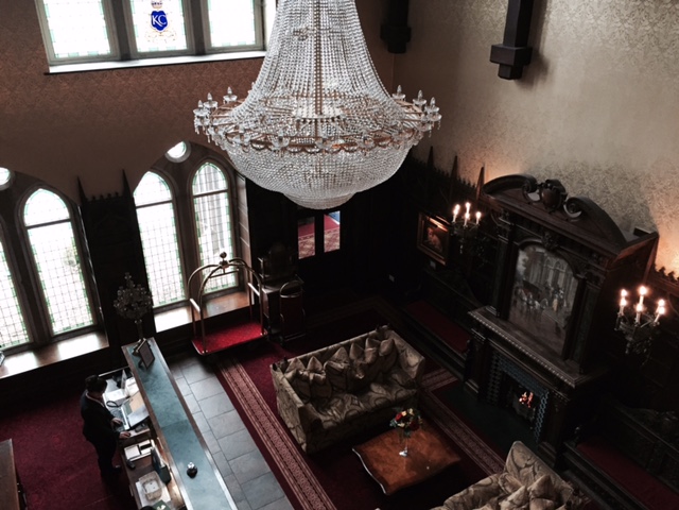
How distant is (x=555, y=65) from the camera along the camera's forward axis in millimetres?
7527

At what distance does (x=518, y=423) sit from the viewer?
8.87 m

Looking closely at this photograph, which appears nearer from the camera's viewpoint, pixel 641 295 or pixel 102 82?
pixel 641 295

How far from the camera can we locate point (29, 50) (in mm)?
7418

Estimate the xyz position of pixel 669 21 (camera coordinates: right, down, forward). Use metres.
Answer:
(3.45, -2.43, 6.23)

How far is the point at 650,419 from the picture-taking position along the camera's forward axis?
7.29 m

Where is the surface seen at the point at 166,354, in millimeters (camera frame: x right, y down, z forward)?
(-2941, 1682, 10133)

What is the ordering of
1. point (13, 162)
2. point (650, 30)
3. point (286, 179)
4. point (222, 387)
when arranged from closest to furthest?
point (286, 179) < point (650, 30) < point (13, 162) < point (222, 387)

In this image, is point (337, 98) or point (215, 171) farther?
point (215, 171)

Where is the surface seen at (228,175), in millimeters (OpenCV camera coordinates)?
(-1877, -1338, 10117)

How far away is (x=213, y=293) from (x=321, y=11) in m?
7.06

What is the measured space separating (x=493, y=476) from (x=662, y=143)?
14.1 ft

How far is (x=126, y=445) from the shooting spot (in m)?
7.34

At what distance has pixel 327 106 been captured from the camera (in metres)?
4.75

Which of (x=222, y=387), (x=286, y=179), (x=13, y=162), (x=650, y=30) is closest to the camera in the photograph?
(x=286, y=179)

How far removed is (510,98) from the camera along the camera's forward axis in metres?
8.29

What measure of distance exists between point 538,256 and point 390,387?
2.86 m

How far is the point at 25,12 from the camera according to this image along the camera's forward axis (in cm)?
725

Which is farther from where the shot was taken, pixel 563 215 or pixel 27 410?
pixel 27 410

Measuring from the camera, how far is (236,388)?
9.43 metres

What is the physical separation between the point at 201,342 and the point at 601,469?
250 inches

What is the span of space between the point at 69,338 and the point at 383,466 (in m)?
5.50

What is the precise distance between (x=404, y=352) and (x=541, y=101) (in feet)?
13.2
